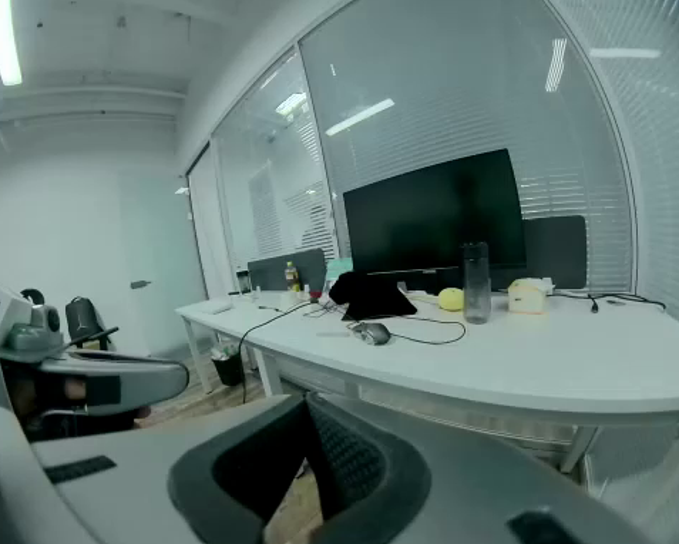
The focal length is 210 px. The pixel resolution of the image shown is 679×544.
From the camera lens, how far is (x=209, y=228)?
2.10 metres

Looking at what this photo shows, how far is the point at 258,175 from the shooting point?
1446 mm

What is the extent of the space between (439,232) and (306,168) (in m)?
0.83

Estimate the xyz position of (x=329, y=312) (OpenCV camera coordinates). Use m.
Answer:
(-0.035, 0.151, 0.793)

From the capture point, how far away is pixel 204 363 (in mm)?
1928

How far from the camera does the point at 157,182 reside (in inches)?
79.80

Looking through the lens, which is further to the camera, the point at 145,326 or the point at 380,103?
the point at 145,326

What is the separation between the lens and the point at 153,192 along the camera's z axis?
197.9 centimetres

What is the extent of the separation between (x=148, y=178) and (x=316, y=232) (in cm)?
249.2

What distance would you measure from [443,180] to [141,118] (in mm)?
3585

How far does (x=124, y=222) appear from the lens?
1.71 metres

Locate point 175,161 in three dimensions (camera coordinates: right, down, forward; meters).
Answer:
(-2.098, -1.540, 2.220)

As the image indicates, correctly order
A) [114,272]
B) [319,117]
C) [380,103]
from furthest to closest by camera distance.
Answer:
[114,272]
[319,117]
[380,103]

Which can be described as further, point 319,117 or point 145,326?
point 145,326

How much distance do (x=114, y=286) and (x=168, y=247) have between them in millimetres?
788

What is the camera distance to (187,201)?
2.32 metres

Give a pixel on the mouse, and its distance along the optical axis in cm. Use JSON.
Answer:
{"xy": [373, 333], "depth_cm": 47.9}

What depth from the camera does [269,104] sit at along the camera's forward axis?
126.4 cm
